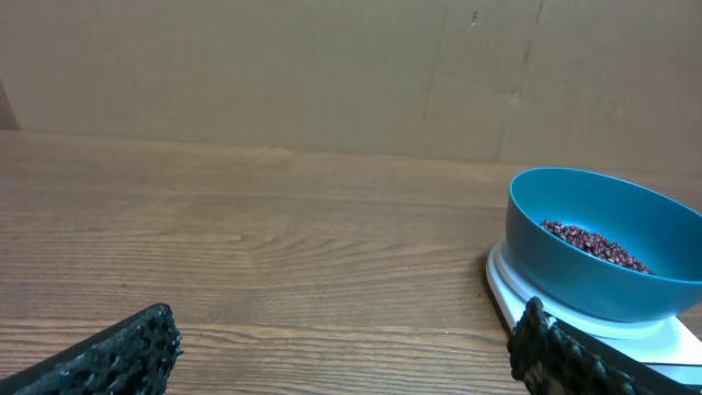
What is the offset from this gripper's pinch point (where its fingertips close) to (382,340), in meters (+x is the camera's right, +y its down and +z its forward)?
(0.025, 0.082, 0.195)

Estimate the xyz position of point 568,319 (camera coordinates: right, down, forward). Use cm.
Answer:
(17.4, 9.8, 28.5)

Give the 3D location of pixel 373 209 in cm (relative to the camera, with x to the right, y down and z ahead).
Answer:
(2.7, 1.4, 46.5)

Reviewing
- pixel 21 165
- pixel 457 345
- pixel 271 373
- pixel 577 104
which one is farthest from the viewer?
pixel 577 104

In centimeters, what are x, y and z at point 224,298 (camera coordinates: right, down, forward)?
(-11.2, 8.8, 31.2)

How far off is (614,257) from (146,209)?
50.0cm

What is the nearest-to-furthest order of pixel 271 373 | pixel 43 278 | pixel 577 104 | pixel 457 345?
1. pixel 271 373
2. pixel 457 345
3. pixel 43 278
4. pixel 577 104

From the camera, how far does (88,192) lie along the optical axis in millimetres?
438

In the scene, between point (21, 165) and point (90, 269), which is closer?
point (90, 269)

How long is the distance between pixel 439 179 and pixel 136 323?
0.52 m

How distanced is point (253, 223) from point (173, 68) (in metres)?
0.31

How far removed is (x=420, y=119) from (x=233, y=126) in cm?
31.5

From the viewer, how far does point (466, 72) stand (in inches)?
22.38

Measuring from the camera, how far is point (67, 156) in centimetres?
51.6

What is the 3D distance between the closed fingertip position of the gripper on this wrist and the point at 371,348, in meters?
0.21

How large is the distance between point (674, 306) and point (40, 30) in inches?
31.30

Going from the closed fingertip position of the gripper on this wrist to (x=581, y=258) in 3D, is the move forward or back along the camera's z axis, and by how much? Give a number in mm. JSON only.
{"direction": "forward", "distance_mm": 154}

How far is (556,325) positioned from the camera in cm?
8.2

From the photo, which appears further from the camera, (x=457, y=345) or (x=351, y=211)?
(x=351, y=211)

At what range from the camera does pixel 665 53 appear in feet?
1.86

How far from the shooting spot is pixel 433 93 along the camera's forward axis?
58.3 centimetres

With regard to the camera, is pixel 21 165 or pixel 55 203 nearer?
pixel 55 203

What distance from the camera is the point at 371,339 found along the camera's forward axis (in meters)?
0.29

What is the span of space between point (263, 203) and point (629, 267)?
0.39 meters

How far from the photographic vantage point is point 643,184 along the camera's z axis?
613 millimetres

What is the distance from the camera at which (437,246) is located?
408 millimetres

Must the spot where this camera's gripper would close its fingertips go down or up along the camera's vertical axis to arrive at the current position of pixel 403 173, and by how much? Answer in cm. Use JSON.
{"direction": "up", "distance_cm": 7.3}
